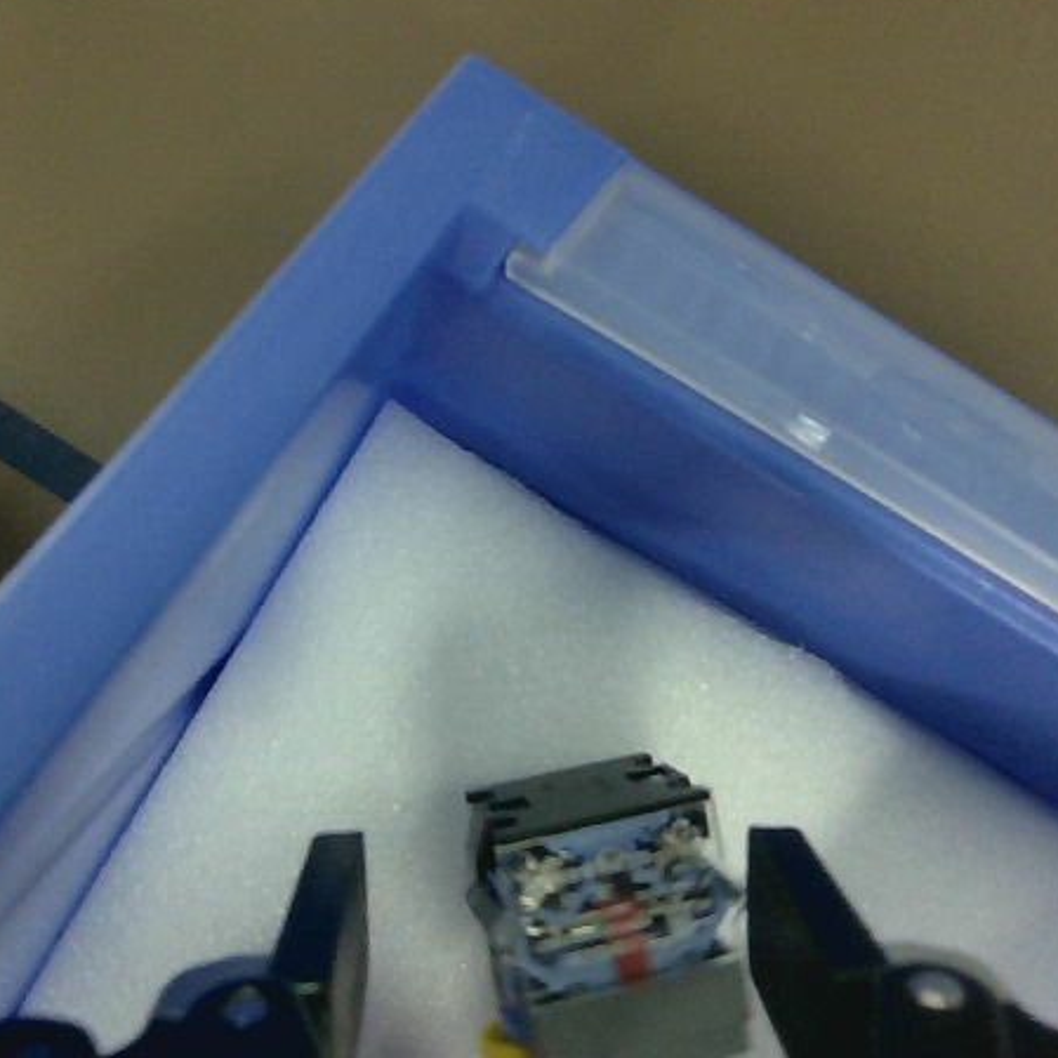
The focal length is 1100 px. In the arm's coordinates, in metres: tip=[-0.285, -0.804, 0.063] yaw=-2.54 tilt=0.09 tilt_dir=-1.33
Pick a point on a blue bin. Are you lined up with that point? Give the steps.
Blue bin: pixel (512, 281)
Where the gripper would land: (549, 867)
Offset right in the image ≈ -0.005 m
Offset up in the image ≈ 0.086 m
Image right, in the arm's axes = (cos(yaw), sin(yaw)) = (cos(-2.54), sin(-2.54)) = (-0.824, -0.566)
Image up, in the arm's axes = (-sin(yaw), cos(yaw)) = (0.566, -0.824)
Move = offset right · image right + offset up · image up = -0.005 · (-0.824, -0.566) + 0.086 · (0.566, -0.824) = (0.053, -0.068) m
Goal = tip + move = (-0.285, -0.804) + (0.053, -0.068) = (-0.232, -0.872) m
Length of the move = √(0.053² + (-0.068)²) = 0.086 m
Lined up (within 0.02 m)? 0.086 ≥ 0.02, so no
